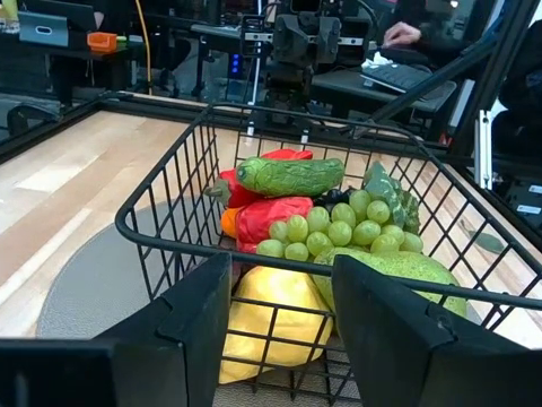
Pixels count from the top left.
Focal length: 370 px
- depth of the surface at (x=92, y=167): 21.2 inches.
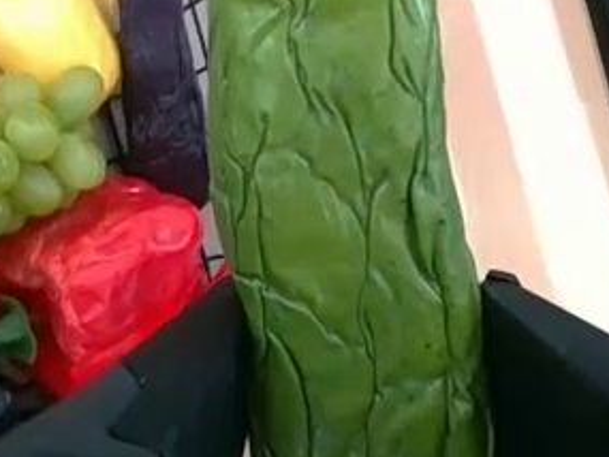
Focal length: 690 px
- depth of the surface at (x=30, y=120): 8.5 inches.
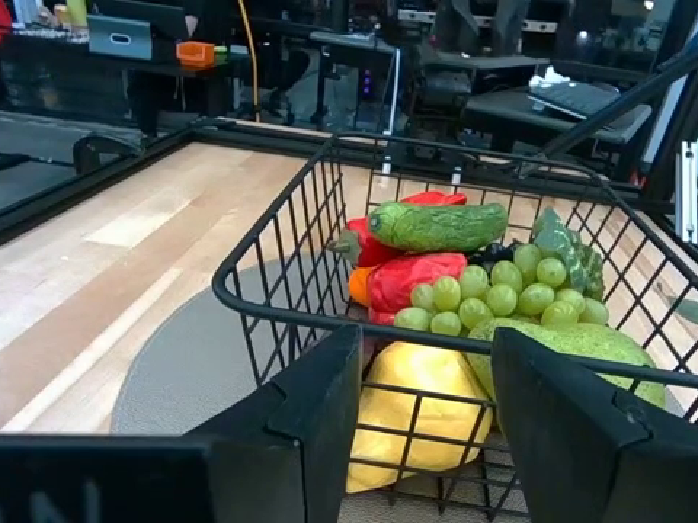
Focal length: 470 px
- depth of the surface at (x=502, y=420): 3.7 inches.
